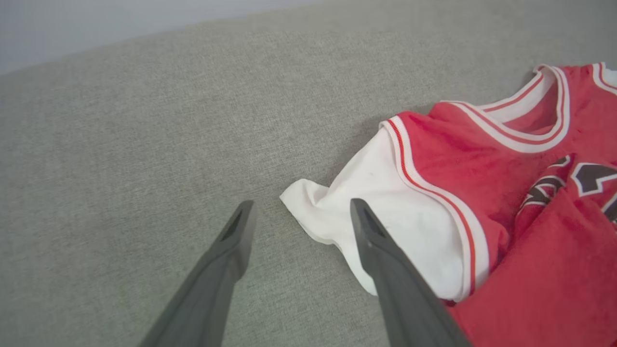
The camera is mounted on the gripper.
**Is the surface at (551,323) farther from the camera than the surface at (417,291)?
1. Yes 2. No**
1. Yes

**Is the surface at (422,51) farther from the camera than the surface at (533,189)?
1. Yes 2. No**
1. Yes

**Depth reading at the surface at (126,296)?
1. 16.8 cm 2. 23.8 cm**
1. 16.8 cm

